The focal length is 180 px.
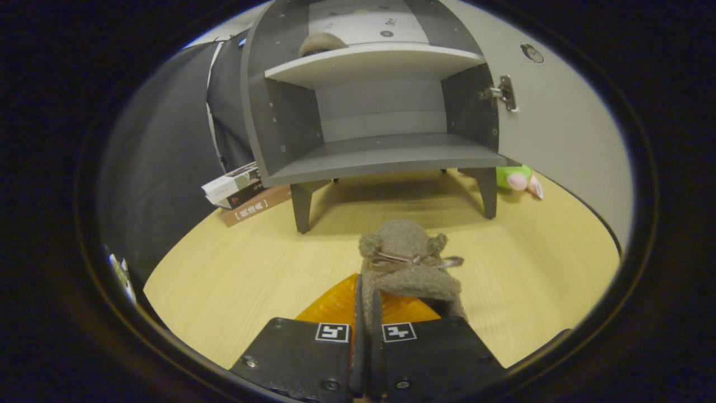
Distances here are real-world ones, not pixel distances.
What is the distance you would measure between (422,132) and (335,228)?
1.135 feet

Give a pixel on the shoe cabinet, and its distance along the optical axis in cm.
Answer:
[374,112], 39.9 cm

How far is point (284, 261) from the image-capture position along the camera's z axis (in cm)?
24.2

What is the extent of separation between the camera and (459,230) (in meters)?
0.252

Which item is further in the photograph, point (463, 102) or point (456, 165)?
point (463, 102)

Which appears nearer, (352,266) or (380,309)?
(380,309)

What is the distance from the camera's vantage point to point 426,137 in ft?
1.136

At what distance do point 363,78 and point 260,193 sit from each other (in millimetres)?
412

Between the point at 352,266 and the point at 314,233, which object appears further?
the point at 314,233

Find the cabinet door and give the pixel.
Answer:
(559,122)

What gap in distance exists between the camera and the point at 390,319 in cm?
7.9

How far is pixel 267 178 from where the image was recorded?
222mm

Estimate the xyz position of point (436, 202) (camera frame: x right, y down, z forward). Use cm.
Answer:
(14.3, -1.4, 34.2)

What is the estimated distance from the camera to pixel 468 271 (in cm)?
17.7

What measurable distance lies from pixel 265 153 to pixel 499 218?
38.9 cm

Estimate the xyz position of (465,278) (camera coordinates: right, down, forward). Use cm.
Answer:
(11.4, 9.0, 17.0)

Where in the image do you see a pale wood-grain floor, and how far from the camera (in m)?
(224, 280), 0.204 m

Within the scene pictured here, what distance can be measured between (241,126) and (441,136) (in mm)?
845

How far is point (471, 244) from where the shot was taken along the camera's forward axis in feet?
0.717

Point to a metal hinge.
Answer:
[500, 94]

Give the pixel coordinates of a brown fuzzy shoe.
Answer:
[405,263]

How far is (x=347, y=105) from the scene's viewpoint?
1.292 feet
